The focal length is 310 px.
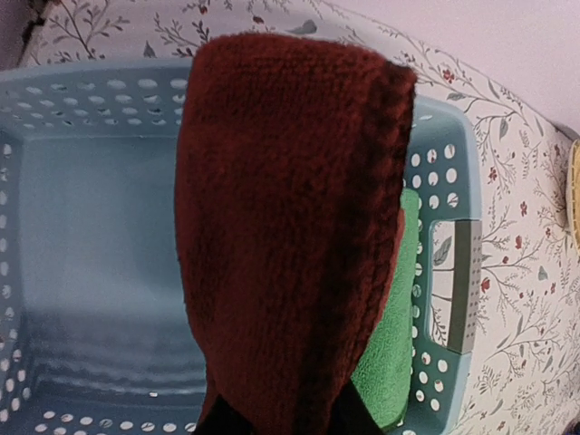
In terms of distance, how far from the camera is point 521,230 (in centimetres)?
28.1

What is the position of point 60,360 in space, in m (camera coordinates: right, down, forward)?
(-0.160, 0.104, 0.160)

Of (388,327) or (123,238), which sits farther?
(123,238)

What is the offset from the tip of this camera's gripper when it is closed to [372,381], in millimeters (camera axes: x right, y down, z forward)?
(47, 42, 57)

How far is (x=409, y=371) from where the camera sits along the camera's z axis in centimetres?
16.5

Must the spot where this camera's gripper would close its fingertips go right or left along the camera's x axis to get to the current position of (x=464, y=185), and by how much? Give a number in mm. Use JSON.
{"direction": "right", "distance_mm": 100}

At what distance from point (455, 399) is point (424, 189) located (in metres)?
0.136

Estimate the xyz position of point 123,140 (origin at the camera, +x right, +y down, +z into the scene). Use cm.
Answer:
(-10.7, -4.7, 17.9)

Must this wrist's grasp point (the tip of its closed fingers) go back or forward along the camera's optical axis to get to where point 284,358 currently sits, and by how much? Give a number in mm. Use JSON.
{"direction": "back", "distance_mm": 41}

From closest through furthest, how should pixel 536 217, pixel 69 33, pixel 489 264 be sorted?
pixel 69 33 < pixel 489 264 < pixel 536 217

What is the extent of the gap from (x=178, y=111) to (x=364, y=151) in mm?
135

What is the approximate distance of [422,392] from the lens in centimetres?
17.1

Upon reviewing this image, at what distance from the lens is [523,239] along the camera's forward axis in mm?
282

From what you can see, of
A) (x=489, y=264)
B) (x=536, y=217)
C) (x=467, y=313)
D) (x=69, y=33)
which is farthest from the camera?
(x=536, y=217)

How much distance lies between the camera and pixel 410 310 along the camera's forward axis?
0.168 meters

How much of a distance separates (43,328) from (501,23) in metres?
0.553

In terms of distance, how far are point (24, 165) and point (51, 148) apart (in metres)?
0.024

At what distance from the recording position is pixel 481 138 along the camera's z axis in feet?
0.873

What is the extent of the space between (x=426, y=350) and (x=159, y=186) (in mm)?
202

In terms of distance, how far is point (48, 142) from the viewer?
163mm

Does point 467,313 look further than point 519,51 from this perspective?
No

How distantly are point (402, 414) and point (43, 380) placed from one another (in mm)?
252

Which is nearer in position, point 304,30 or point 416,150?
point 416,150

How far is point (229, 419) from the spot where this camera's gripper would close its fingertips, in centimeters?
3.8

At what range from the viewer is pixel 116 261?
176 millimetres

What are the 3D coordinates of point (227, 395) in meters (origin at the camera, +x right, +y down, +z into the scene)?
(-0.013, 0.041, 0.061)

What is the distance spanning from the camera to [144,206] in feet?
0.597
